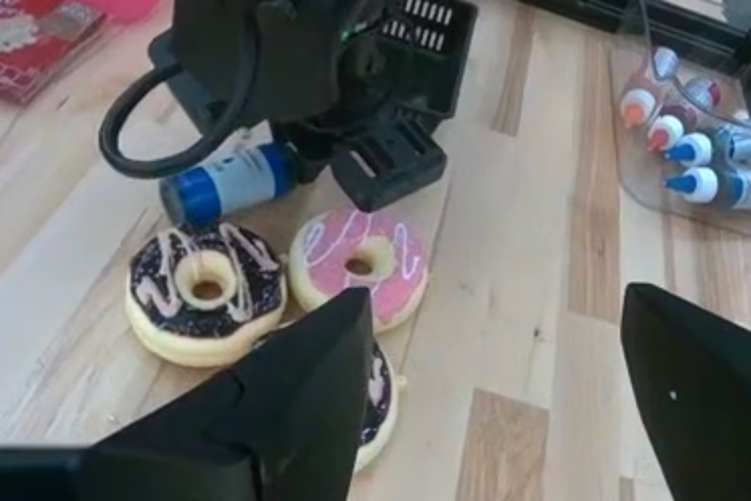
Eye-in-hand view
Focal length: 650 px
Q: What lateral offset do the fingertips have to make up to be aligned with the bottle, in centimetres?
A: 14.0 cm left
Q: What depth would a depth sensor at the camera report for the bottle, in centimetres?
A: 39.4 cm
